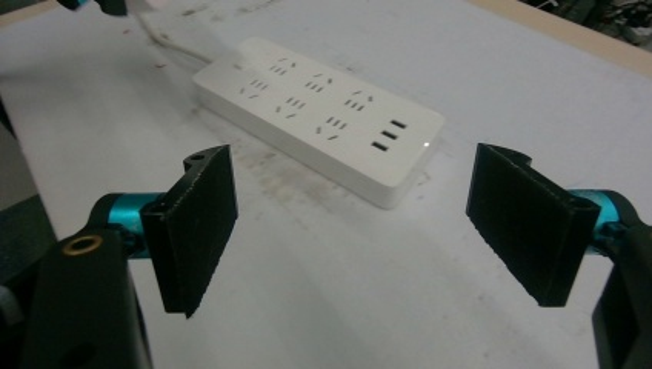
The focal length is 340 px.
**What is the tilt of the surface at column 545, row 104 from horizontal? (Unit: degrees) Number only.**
0

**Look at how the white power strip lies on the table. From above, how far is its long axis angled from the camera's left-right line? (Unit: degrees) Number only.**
36

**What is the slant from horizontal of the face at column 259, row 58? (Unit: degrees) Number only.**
0

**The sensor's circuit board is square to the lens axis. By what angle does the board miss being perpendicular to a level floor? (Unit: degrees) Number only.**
54

